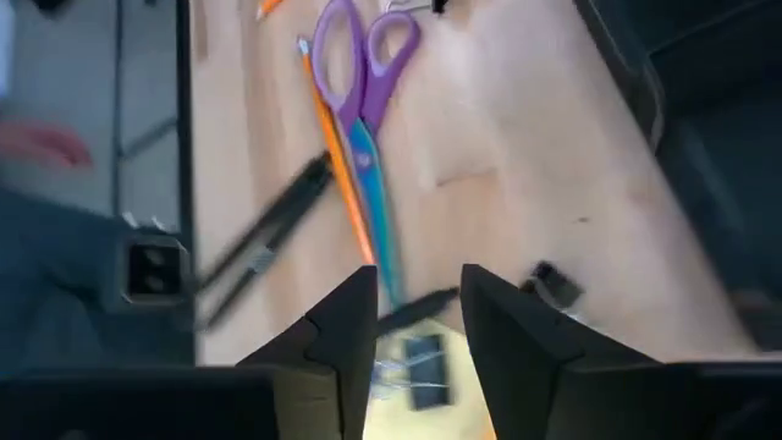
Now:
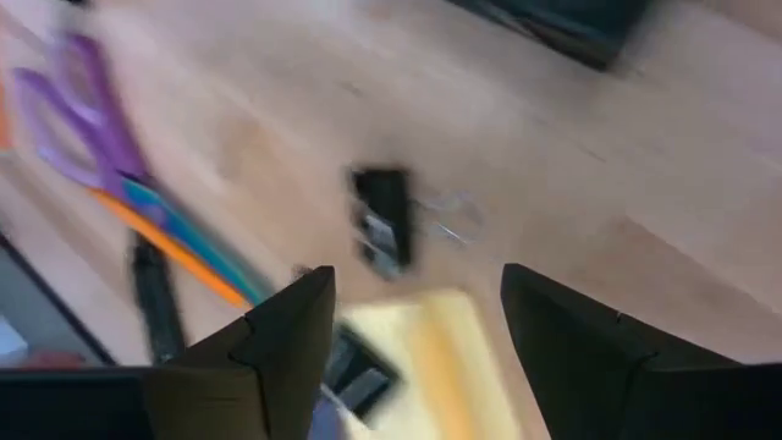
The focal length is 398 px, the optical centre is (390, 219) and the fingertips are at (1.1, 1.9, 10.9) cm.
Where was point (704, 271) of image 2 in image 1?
out of view
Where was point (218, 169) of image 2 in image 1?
[438, 177]
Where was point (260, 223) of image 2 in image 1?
[436, 229]
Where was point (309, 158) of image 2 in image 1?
[516, 228]
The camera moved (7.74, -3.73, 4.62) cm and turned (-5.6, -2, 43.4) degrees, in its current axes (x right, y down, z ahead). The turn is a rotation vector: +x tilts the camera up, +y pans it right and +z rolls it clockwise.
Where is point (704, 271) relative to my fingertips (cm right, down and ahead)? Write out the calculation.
Match in image 1: out of view, so can't triangulate
Depth by eye ≈ 9.5 cm
Right of the camera = (x - centre x) * depth / focal length = (704 - 390) * 9.5 / 398 = 7.5 cm
Down from the camera = (y - centre y) * depth / focal length = (271 - 219) * 9.5 / 398 = 1.2 cm
From the fingertips = (right, down, depth) - fingertips = (7.5, 1.2, 9.5) - (1.1, 1.9, 10.9) = (6.4, -0.7, -1.4) cm
Is that point where the fingertips would close? no
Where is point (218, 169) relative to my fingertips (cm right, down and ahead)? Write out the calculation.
Match in image 1: (438, 177)
Lens distortion: small
Corrected for the turn = (438, 177) rotated by (5.6, 2, -43.4) degrees = (395, 113)
Disparity in x = 395 - 218 = 177 px
Pixels from centre = 395 - 390 = 5 px
Depth = (focal length * move right - pixels from centre * move ahead) / disparity = (398 * 7.74 - 5 * 4.62) / 177 = (3080.52 - 23.1) / 177 = 3057.42 / 177 = 17.3 cm
Right of the camera = (x - centre x) * depth / focal length = (218 - 390) * 17.3 / 398 = -7.5 cm
Down from the camera = (y - centre y) * depth / focal length = (169 - 219) * 17.3 / 398 = -2.2 cm
From the fingertips = (right, down, depth) - fingertips = (-7.5, -2.2, 17.3) - (1.1, 1.9, 10.9) = (-8.6, -4.1, 6.4) cm
Is that point where the fingertips would close? no
